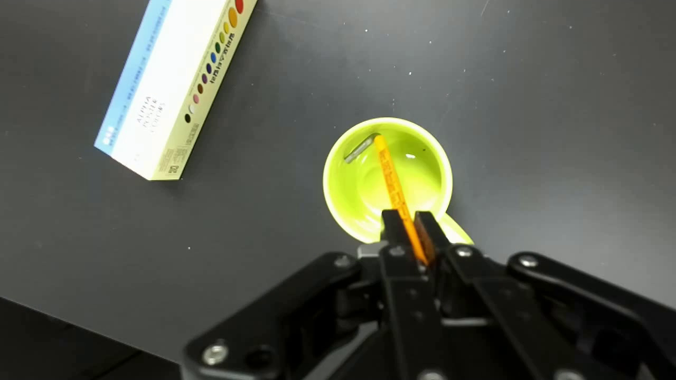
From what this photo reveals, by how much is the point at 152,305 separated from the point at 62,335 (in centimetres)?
70.5

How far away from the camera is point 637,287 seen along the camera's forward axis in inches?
12.18

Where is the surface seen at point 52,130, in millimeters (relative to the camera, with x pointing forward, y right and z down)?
(440, -327, -70)

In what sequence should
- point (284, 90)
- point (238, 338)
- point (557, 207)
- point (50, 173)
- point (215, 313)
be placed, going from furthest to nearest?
1. point (50, 173)
2. point (215, 313)
3. point (284, 90)
4. point (557, 207)
5. point (238, 338)

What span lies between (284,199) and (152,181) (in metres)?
0.151

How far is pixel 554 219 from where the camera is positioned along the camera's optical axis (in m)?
0.320

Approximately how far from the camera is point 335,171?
0.276 meters

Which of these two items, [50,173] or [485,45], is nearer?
[485,45]

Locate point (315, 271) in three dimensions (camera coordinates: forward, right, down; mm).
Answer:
(115, -7, 24)

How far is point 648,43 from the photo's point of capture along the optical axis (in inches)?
11.67

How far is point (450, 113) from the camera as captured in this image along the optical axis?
0.334m

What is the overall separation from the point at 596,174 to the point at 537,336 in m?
0.286

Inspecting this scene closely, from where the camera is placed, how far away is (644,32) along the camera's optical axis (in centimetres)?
29.7

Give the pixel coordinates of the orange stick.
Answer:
(392,178)

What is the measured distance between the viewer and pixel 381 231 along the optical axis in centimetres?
15.7

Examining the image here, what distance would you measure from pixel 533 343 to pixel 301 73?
0.329m

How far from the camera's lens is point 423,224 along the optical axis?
0.511 ft
